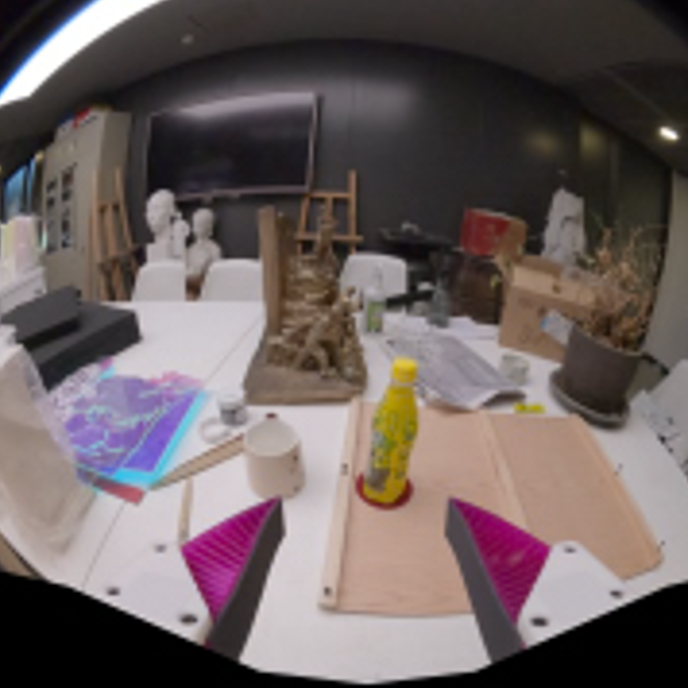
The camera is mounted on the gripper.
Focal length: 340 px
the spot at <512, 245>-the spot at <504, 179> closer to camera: The spot at <512, 245>.
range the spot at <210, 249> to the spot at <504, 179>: 244 cm.
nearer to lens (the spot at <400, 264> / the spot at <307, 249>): The spot at <400, 264>.
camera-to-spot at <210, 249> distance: 252 cm.
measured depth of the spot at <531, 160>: 221 cm.
